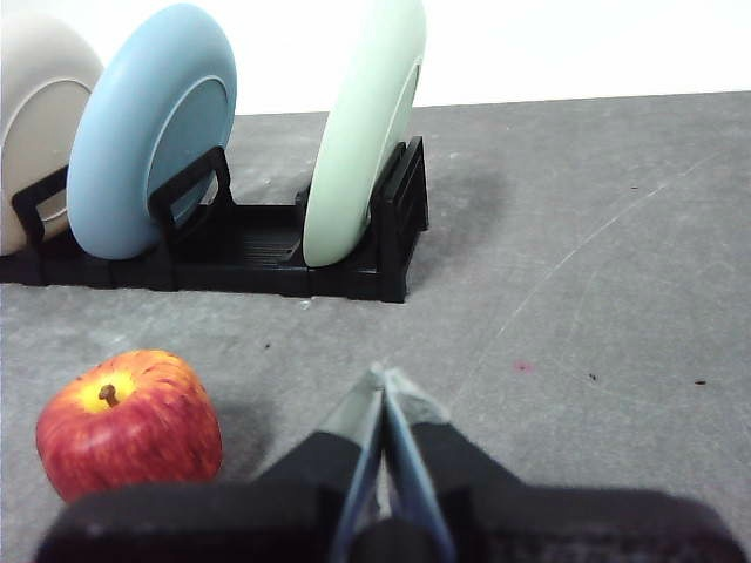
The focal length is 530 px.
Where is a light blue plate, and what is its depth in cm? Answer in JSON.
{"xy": [160, 106], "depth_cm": 33.4}
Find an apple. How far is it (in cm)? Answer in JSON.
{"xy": [134, 421], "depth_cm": 21.4}
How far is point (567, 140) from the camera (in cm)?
58.3
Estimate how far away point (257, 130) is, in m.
0.74
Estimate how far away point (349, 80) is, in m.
0.27
